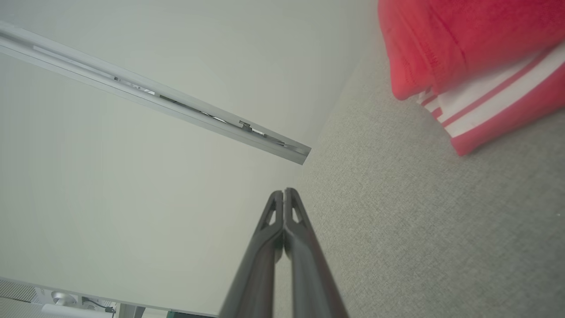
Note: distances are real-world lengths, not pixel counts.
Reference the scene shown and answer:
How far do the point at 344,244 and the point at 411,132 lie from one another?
128 millimetres

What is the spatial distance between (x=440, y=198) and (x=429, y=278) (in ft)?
0.18

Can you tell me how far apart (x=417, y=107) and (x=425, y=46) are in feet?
0.26

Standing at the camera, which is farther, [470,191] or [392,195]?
[392,195]

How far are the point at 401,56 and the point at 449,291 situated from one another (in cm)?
16.0

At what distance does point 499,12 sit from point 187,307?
1.25 meters

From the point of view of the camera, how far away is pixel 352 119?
0.32 metres

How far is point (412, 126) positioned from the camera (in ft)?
0.66

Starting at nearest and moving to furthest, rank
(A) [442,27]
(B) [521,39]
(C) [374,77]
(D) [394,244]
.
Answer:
1. (B) [521,39]
2. (A) [442,27]
3. (D) [394,244]
4. (C) [374,77]

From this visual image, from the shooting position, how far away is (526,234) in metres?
0.11

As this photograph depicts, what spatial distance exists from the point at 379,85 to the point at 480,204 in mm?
200

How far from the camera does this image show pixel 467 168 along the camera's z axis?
14.3 cm

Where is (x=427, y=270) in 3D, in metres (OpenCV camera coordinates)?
(0.098, 0.075, 0.145)

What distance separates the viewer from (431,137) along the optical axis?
0.18m

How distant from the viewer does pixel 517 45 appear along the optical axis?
0.11m

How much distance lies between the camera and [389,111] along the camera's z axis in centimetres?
24.3

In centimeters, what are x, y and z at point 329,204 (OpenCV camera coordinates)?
(6.2, 5.9, 28.2)

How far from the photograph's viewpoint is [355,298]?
0.622 ft

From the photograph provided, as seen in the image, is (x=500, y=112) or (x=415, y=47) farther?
(x=415, y=47)

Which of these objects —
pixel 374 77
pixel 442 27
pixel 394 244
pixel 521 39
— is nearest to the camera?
pixel 521 39

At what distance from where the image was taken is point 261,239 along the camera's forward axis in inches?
2.92

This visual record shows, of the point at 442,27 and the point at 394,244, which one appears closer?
the point at 442,27

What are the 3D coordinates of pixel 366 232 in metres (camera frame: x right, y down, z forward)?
(0.080, 0.070, 0.205)
